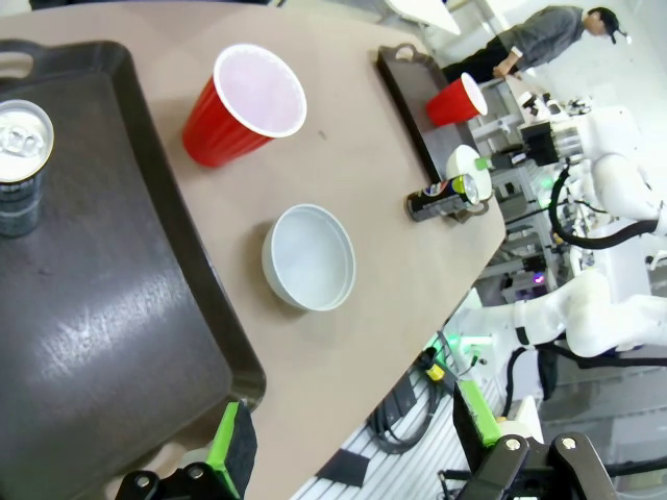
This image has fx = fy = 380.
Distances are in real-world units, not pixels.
From the spot at pixel <139, 413> to the spot at pixel <562, 69> it is 3510 mm.
The range from the camera to the spot at pixel <129, 305> is 300 mm.
From the look of it, the spot at pixel <350, 298> is 493 mm from the camera.
Straight-line distance, the spot at pixel <129, 305> to the spot at pixel <471, 18>: 3088 mm.
The range from the camera to the spot at pixel <562, 69> is 2456 mm.
The spot at pixel <549, 75> has a depth from the camera of 2539 mm.
Comparing the spot at pixel <471, 18> and the spot at pixel <409, 97>, the more distant object is the spot at pixel <471, 18>.
